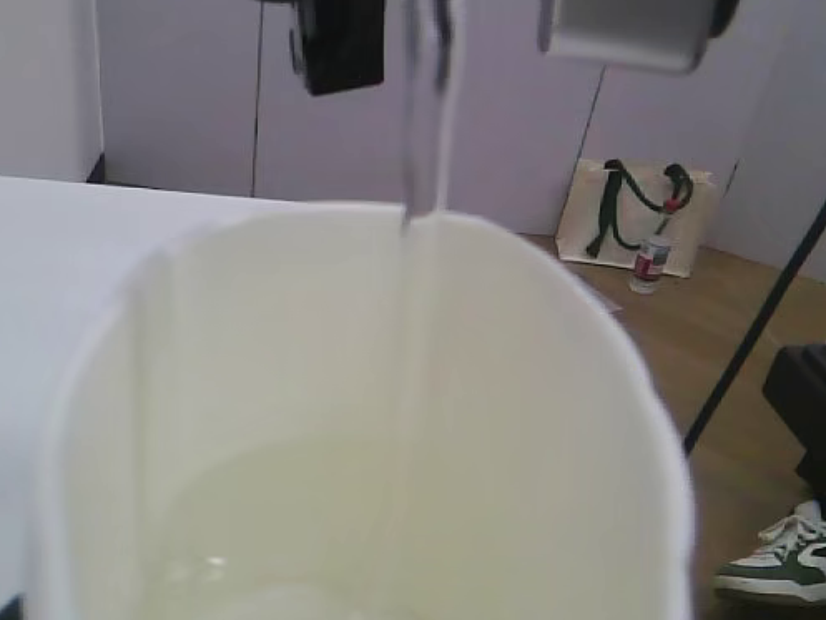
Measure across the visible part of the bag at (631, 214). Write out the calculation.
Real size ≈ 36.8 cm
Opposite edges: (565, 205), (706, 224)
Size in the image = sqrt((706 - 565)^2 + (224 - 205)^2) = 142 px
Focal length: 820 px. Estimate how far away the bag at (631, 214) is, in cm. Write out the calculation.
Depth = focal length * real size / size in the image = 820 * 36.8 / 142 = 212.5 cm
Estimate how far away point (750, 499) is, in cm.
141.7
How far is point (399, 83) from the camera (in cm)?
192.1
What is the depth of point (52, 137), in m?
1.486
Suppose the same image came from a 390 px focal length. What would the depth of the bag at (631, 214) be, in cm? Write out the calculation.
Depth = focal length * real size / size in the image = 390 * 36.8 / 142 = 101.1 cm
